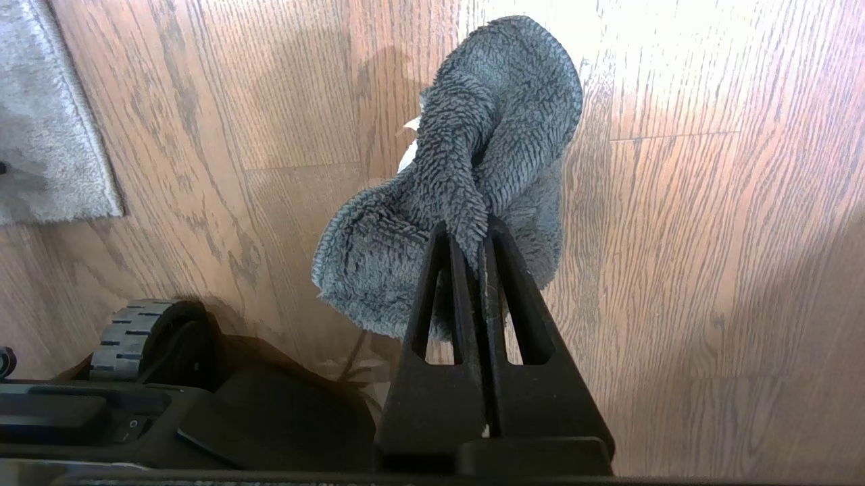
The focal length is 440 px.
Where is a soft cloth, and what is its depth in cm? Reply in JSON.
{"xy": [58, 179], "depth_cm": 46.0}
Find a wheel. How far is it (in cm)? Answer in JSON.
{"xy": [136, 335], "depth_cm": 43.4}
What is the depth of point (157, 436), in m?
0.336
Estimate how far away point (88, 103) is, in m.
0.445
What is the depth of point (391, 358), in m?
0.560
